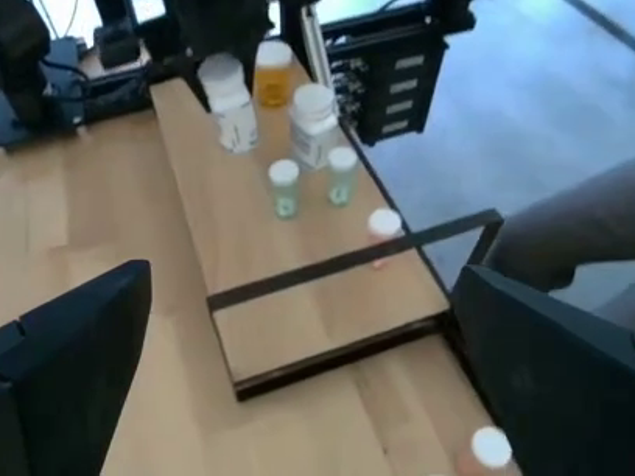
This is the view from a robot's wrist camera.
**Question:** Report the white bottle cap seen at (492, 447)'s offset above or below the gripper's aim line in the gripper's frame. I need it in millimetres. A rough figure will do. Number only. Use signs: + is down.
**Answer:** 226

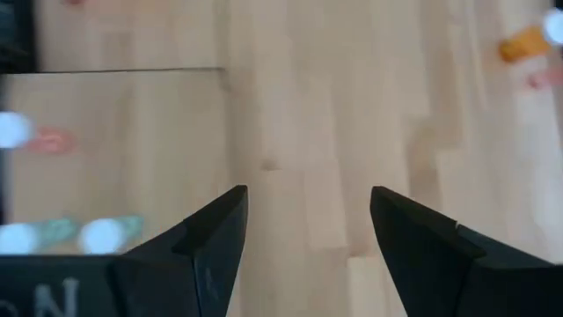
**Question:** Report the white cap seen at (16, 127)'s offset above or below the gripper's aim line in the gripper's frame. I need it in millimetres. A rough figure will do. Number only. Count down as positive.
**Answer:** -5

